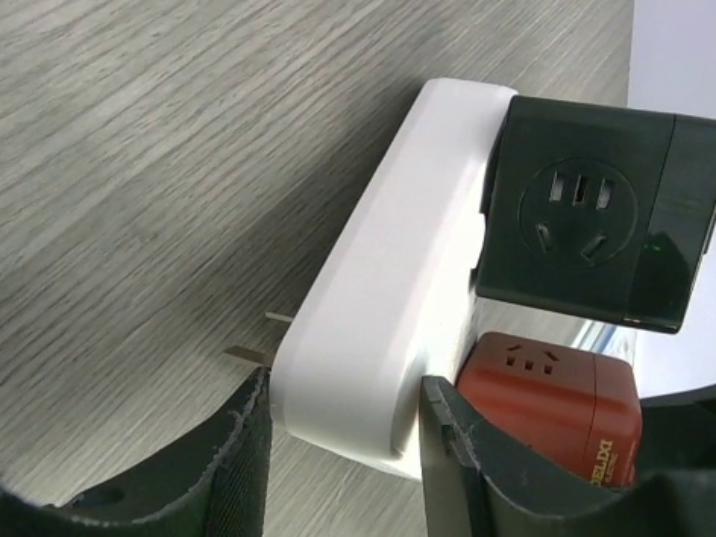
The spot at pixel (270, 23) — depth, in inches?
6.1
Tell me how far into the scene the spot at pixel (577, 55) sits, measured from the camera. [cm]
31.4
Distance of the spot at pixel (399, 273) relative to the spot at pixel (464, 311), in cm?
3.9
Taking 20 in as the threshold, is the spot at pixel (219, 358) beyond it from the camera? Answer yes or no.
No
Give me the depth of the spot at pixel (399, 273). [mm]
147
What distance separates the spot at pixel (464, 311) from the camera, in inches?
7.0
